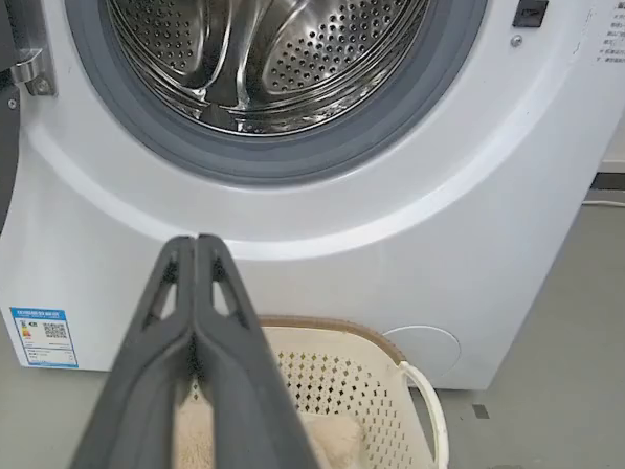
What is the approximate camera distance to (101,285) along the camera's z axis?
550mm

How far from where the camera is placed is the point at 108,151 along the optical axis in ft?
1.557

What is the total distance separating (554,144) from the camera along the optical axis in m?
0.491

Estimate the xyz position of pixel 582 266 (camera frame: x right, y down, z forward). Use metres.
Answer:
(0.462, 0.056, 0.994)

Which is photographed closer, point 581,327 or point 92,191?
point 92,191

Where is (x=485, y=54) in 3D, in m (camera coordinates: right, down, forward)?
(0.141, -0.150, 0.457)

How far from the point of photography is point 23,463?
55.9cm

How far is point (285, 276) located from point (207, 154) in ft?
0.521

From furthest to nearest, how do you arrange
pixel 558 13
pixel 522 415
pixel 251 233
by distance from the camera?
pixel 522 415
pixel 251 233
pixel 558 13

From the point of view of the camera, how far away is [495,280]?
1.923 ft

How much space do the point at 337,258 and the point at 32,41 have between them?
358mm

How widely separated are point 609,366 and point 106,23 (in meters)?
0.804

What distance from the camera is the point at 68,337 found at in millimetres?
598

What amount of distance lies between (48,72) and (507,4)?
387 millimetres

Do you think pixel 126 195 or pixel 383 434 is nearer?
pixel 126 195

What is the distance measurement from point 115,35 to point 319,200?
250mm

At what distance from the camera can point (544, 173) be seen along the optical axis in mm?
508

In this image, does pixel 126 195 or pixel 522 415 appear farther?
pixel 522 415

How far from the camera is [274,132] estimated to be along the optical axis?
0.511 m

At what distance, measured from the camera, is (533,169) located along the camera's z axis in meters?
0.504

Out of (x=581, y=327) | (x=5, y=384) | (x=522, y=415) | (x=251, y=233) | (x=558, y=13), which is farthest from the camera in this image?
(x=581, y=327)

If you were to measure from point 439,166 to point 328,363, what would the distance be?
259 millimetres

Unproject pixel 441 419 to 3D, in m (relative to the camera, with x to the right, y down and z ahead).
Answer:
(0.112, 0.165, 0.491)
